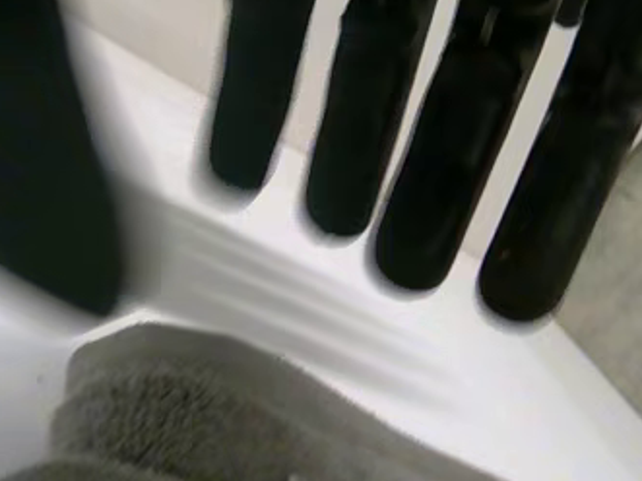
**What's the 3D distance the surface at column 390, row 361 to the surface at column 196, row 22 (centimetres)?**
About 31.1 cm.

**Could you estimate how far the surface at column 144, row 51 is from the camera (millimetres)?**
About 553 mm.

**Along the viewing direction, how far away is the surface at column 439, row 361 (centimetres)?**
About 41.1 cm.

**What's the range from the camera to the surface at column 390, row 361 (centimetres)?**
About 36.2 cm.

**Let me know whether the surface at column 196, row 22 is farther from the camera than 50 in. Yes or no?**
No.

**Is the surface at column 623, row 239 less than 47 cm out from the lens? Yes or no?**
No.

